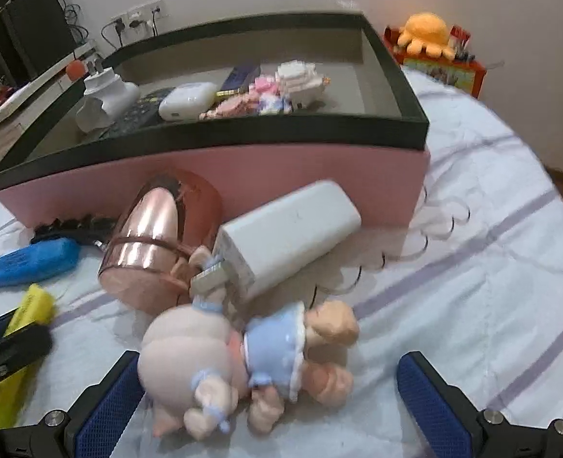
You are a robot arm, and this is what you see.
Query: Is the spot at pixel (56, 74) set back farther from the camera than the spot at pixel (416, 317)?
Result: Yes
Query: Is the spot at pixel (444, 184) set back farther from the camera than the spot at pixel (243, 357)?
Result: Yes
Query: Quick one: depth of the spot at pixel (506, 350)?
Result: Roughly 3.7 inches.
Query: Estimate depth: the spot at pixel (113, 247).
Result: Close to 4.1 inches.
